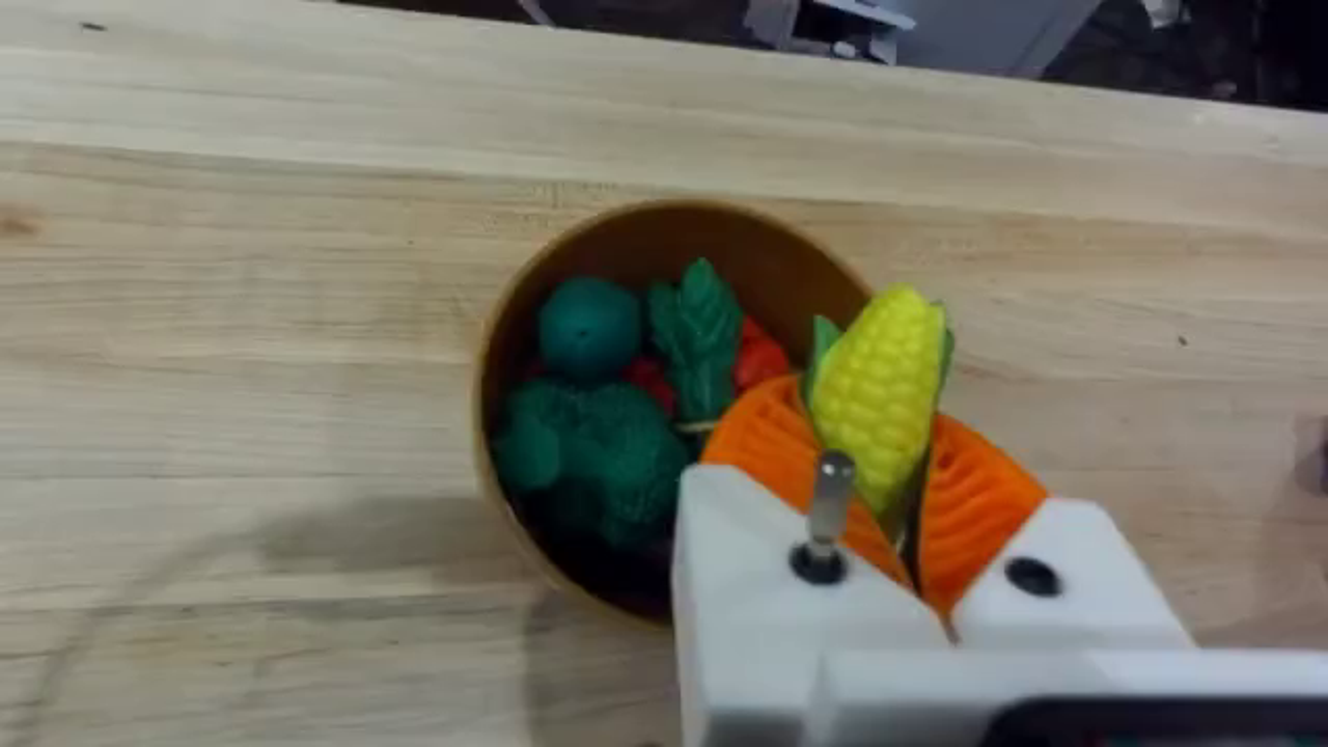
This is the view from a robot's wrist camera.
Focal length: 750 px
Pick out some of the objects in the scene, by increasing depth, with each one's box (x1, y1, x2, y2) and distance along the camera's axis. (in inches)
dark green ball: [540, 278, 641, 384]; 8.4 in
green toy broccoli: [492, 380, 689, 550]; 9.0 in
green leafy toy vegetable: [647, 259, 743, 421]; 9.6 in
red toy vegetable: [625, 357, 676, 419]; 10.3 in
brown wooden bowl: [473, 199, 869, 627]; 10.5 in
red toy vegetable: [732, 317, 791, 392]; 10.7 in

